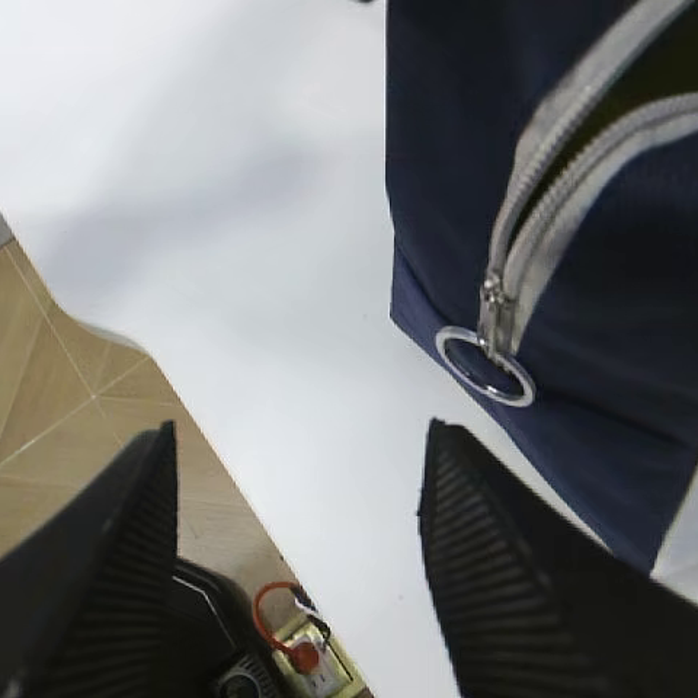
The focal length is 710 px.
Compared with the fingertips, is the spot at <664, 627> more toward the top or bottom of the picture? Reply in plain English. The spot at <664, 627> is closer to the bottom edge than the fingertips.
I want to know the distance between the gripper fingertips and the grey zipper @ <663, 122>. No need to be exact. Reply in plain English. 8 cm in a straight line.
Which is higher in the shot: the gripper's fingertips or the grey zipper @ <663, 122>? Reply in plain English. In the shot, the grey zipper @ <663, 122> appears higher than the gripper's fingertips.
